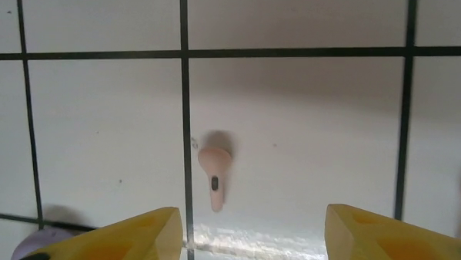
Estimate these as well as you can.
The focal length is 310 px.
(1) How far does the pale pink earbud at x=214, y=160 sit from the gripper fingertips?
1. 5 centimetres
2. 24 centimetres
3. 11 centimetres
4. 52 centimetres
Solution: 1
